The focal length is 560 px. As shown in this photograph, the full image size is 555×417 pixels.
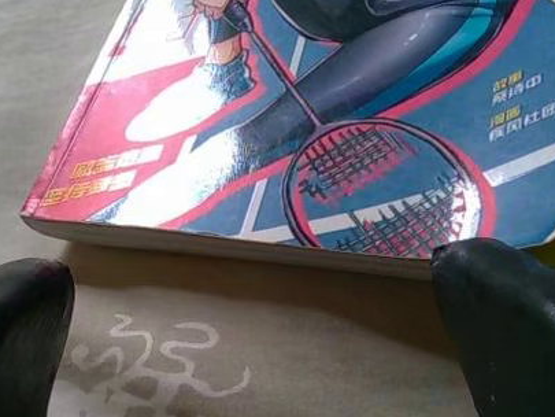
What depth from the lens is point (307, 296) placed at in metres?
0.133

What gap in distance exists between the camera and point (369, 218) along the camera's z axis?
12.6cm

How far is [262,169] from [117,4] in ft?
0.395

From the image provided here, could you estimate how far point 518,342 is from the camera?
0.244 ft

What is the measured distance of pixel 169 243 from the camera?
14.4 cm

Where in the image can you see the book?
(365, 88)

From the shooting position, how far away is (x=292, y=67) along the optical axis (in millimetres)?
159

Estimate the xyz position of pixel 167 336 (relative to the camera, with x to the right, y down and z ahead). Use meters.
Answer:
(-0.028, 0.033, 0.137)

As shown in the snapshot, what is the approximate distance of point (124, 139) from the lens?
0.162m

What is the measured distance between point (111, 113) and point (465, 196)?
0.354 ft

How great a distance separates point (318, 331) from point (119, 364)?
5.3 centimetres

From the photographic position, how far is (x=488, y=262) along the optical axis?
0.086 meters

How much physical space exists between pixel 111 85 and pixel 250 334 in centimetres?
9.5

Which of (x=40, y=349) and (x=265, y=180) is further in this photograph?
(x=265, y=180)

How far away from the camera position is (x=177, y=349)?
13.5cm

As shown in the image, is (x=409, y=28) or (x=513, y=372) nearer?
(x=513, y=372)

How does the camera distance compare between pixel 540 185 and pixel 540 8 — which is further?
pixel 540 8

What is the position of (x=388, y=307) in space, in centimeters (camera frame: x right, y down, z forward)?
(2.5, 2.3, 12.6)
